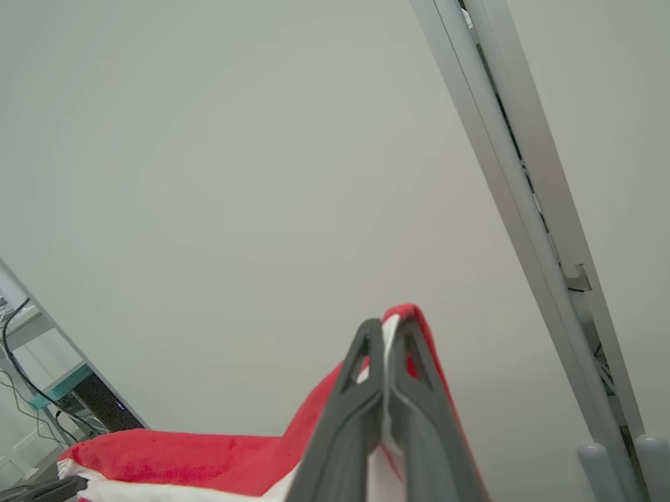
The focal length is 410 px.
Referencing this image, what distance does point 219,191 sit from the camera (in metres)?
0.572

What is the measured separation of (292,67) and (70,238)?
0.558 meters

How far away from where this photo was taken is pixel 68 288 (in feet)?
2.782

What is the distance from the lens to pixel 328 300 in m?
0.576

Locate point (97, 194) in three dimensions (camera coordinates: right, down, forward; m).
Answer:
(-0.370, -0.088, 0.678)

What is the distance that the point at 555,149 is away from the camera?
1.186ft

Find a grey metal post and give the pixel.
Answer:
(514,170)

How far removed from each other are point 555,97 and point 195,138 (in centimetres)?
42.5

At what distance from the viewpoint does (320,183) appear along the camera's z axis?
49.6cm

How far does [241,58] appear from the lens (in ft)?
1.510

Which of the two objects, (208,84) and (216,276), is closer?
(208,84)

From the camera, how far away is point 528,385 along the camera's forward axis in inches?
19.27

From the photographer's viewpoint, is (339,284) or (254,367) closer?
(339,284)

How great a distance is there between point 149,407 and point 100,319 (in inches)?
9.57

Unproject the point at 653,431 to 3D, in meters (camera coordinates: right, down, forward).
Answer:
(0.389, 0.222, 0.446)

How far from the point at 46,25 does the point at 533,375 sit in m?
0.750

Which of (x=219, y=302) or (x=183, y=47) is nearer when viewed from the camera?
(x=183, y=47)

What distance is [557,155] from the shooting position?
1.191ft
